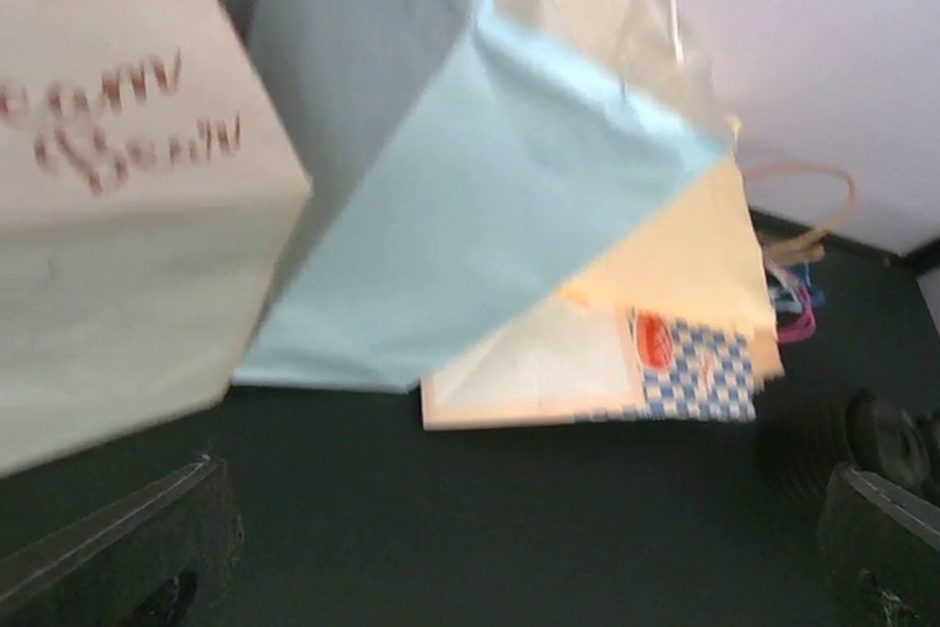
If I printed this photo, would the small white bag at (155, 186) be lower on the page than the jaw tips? no
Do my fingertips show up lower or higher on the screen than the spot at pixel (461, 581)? higher
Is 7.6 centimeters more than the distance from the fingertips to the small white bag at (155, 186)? no
